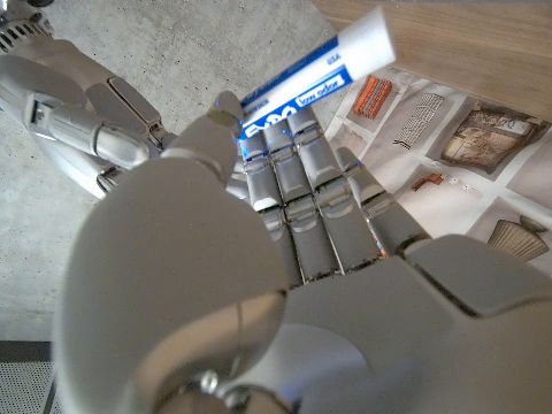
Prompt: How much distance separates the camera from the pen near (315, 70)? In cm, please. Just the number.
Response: 10.1

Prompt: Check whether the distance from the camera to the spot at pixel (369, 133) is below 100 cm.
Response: yes

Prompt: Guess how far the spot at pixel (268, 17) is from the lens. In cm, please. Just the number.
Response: 72.3

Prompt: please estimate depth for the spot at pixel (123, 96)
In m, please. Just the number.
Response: 0.239

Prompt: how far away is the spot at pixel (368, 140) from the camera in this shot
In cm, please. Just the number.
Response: 76.2

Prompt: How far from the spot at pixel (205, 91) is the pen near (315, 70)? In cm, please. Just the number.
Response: 74.9

